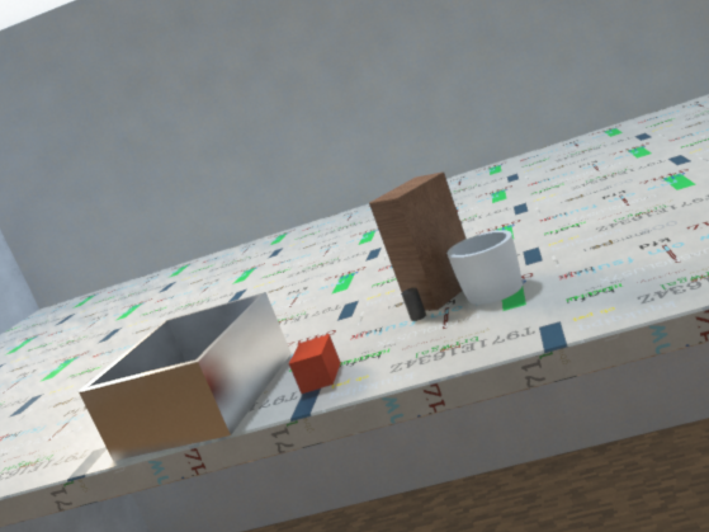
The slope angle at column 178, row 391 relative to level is 90 deg.
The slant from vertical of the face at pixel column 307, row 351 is 89 deg.
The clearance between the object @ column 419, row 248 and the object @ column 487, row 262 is 1.2cm.
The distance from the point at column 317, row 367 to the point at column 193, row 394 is 11.0cm.
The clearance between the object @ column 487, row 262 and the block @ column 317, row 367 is 14.1cm.
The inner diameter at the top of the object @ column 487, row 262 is 5.8cm.
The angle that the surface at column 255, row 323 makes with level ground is 90 deg.
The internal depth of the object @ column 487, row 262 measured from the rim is 5.0cm.
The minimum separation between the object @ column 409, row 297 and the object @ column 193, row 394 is 13.7cm.
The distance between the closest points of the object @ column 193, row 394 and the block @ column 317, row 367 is 4.4cm.
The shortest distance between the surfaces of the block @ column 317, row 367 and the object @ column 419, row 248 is 10.8cm.
